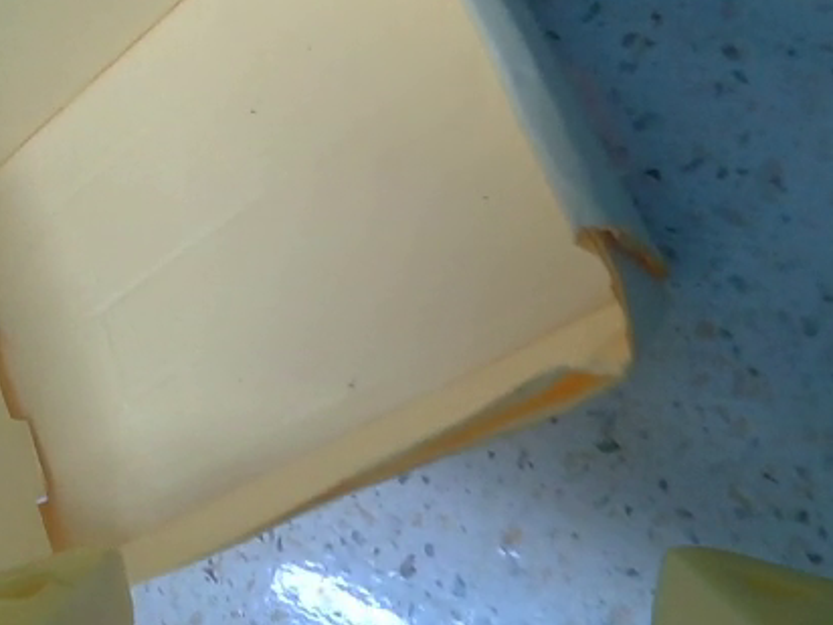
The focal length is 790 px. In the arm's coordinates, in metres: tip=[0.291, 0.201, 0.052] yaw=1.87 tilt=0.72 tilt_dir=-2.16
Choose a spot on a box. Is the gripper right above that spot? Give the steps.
Box: at (203, 209)
Going straight down, the gripper lands at: (515, 521)
Gap right in the picture ≈ -0.065 m
Gap up in the picture ≈ 0.059 m
Picture right, in the arm's axes = (cos(yaw), sin(yaw)) = (cos(1.87), sin(1.87)) = (-0.295, 0.956)
Picture up, in the arm's axes = (-sin(yaw), cos(yaw)) = (-0.956, -0.295)
Move = gap right × picture right + gap up × picture up = -0.065 × (-0.295, 0.956) + 0.059 × (-0.956, -0.295) = (-0.037, -0.080) m
Target = tip + move = (0.291, 0.201) + (-0.037, -0.080) = (0.254, 0.121) m
Length of the move = √((-0.037)² + (-0.080)²) = 0.088 m
Lined up (within 0.02 m)? 0.088 ≥ 0.02, so no
